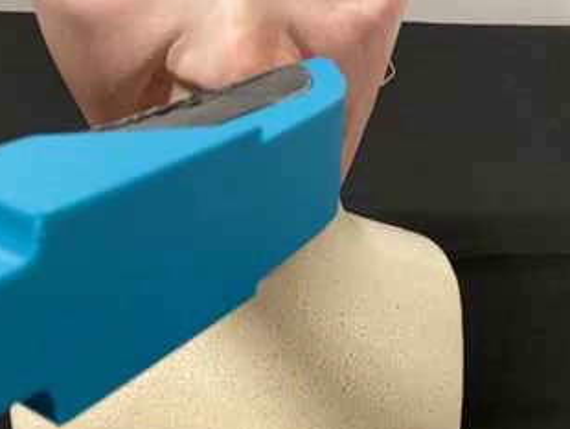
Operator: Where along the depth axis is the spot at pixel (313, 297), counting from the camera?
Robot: approx. 0.360 meters
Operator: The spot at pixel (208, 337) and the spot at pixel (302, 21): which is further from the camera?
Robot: the spot at pixel (208, 337)
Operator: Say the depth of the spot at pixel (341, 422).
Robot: approx. 0.356 meters
